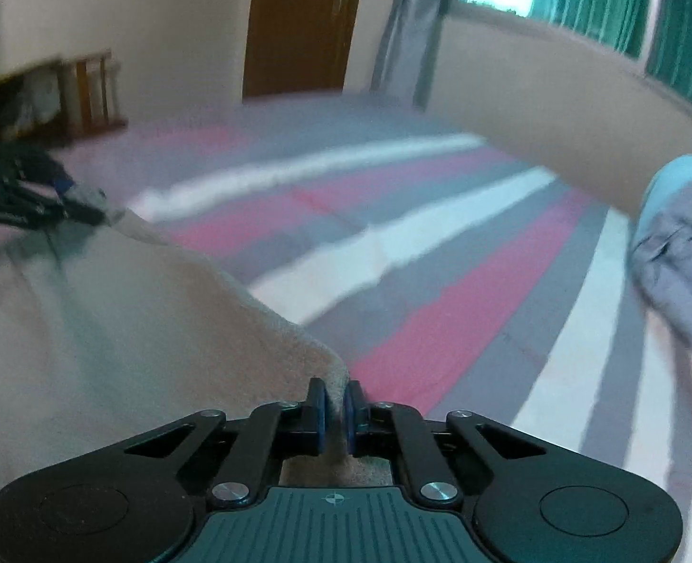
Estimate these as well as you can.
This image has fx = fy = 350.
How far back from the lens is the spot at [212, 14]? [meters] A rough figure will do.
1.50 m
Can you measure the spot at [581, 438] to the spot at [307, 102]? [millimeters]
762 mm
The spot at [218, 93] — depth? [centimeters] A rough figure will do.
187 cm
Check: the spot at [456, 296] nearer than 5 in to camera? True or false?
False
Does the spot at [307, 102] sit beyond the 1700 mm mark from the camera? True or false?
False
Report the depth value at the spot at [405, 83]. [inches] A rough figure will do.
47 in
